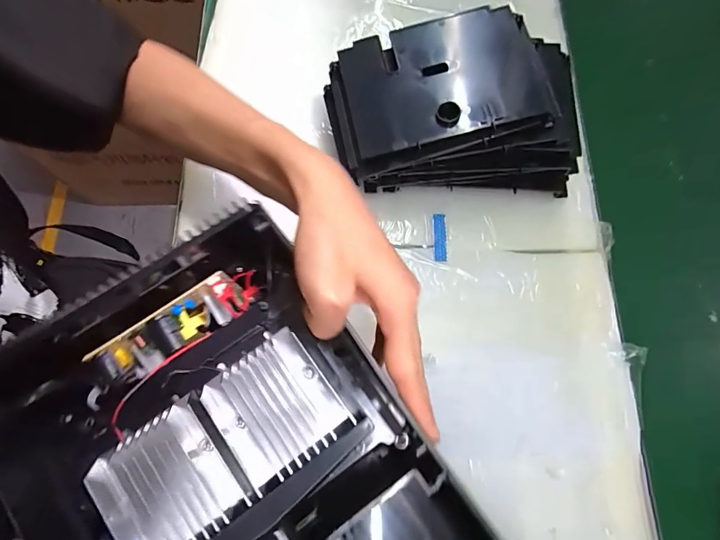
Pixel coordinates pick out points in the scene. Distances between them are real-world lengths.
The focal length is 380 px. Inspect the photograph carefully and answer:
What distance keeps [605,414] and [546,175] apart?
226 mm

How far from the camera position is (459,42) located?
0.352m

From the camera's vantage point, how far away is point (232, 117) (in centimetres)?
24.4

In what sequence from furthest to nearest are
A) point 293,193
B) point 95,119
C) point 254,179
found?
point 95,119
point 254,179
point 293,193

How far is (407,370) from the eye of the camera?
20.9 cm

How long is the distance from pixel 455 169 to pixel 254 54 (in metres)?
0.583

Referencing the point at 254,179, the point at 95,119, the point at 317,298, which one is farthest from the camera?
the point at 95,119

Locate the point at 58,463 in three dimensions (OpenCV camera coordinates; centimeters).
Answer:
(-17.8, 11.5, 22.3)

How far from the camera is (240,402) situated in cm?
24.5

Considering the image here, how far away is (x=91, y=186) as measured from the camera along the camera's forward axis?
1.027 metres

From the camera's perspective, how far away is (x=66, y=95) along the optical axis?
0.811 ft

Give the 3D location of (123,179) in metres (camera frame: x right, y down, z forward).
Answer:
(-0.633, -0.243, 1.011)

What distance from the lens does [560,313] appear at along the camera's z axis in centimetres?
36.9

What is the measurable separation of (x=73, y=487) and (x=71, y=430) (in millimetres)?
32

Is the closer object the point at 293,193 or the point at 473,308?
the point at 293,193

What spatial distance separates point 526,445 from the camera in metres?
0.329

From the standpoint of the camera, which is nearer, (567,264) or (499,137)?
(499,137)

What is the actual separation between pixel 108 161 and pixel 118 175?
0.189ft

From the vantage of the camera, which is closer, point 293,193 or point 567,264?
point 293,193

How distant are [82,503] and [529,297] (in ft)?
1.245

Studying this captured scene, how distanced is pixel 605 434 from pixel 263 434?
0.295 m

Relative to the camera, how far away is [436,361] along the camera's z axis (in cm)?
34.9

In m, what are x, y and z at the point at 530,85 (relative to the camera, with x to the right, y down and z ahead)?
(0.157, -0.170, 0.350)
